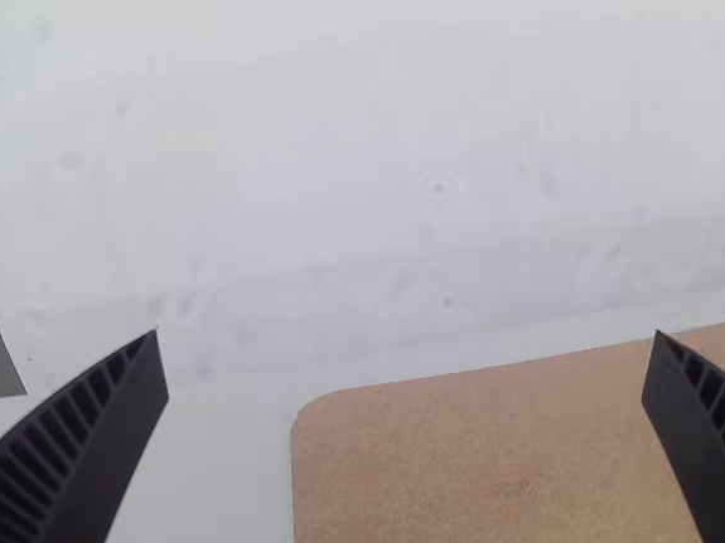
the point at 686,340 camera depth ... 467 millimetres
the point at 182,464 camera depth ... 428 millimetres
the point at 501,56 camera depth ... 682 millimetres
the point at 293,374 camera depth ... 502 millimetres
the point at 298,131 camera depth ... 706 millimetres
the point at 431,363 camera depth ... 492 millimetres
